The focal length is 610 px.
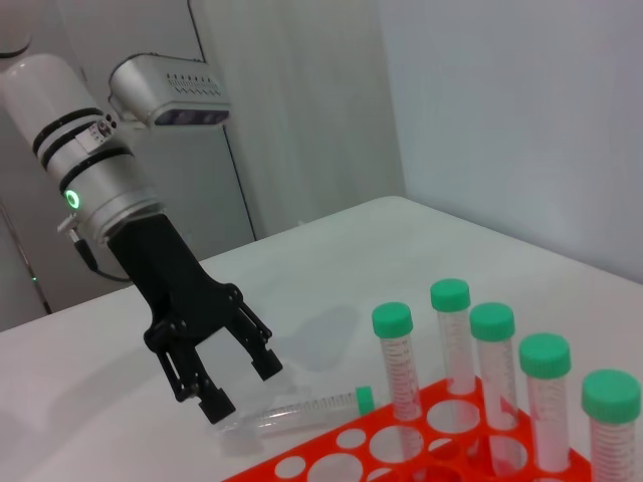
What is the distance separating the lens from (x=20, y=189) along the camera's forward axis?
1281 mm

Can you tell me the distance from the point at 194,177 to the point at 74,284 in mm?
363

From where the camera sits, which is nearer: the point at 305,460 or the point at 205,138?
the point at 305,460

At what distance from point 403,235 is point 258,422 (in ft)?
1.08

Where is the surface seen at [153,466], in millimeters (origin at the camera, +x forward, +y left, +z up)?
(412, 118, -150)

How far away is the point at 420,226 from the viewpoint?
0.72 m

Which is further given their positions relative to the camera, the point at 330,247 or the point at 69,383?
the point at 330,247

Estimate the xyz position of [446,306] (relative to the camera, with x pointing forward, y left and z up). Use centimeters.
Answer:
(30.8, -6.0, -3.2)

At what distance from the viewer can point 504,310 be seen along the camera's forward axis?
0.28 m

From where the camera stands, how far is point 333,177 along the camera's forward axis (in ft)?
3.61

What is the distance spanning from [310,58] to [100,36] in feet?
1.73

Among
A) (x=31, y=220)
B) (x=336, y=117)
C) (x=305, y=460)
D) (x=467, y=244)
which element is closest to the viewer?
(x=305, y=460)

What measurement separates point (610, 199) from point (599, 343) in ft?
0.44

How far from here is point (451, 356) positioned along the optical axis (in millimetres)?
324

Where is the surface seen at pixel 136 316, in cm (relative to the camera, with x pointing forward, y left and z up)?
(63.0, 19.8, -7.6)

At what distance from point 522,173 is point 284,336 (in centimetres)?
28.3

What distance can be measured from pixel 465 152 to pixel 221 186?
2.973 feet

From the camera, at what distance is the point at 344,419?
41.9 cm

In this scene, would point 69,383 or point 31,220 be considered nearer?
point 69,383

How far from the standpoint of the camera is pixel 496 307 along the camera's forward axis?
28.5cm

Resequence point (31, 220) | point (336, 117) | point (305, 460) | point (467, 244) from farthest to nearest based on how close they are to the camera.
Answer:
point (31, 220) → point (336, 117) → point (467, 244) → point (305, 460)

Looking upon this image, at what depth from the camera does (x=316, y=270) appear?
2.142 ft

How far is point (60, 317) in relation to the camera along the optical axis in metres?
0.66
